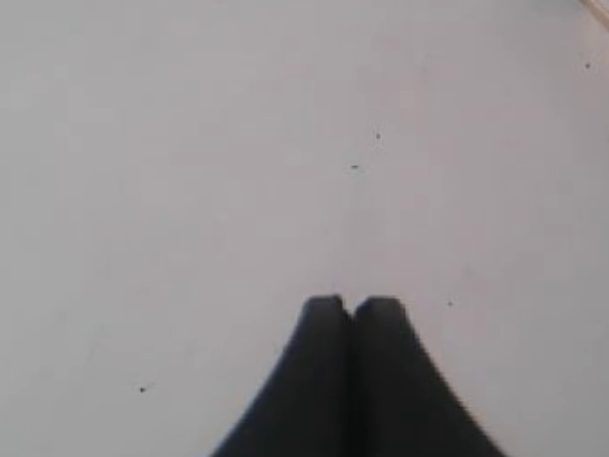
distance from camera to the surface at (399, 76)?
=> Around 34.6 centimeters.
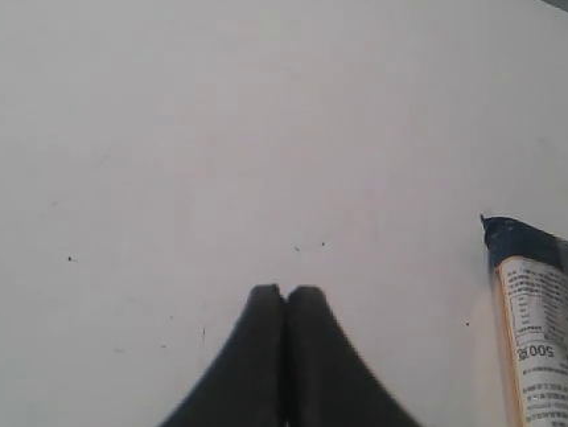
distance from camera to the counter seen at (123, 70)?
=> Around 36.9 centimeters.
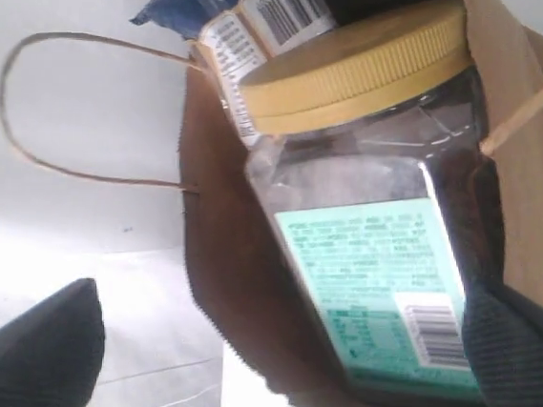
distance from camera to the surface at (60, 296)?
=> Around 10.5 centimeters.
